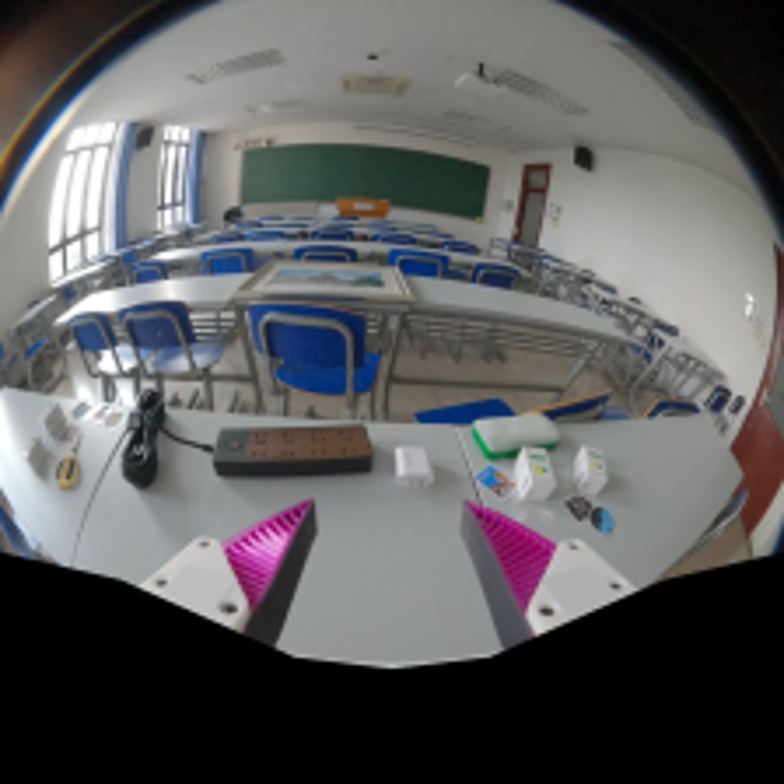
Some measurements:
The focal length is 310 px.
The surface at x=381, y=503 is 0 mm above the work surface.
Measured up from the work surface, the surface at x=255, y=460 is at 32 mm.
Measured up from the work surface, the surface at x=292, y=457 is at 32 mm.
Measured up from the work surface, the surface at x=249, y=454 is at 31 mm.
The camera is 340 mm above the work surface.
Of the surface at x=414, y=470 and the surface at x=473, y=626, the surface at x=414, y=470 is higher.
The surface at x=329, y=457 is 30 mm above the work surface.
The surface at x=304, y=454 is 30 mm above the work surface.
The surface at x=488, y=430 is 33 mm above the work surface.
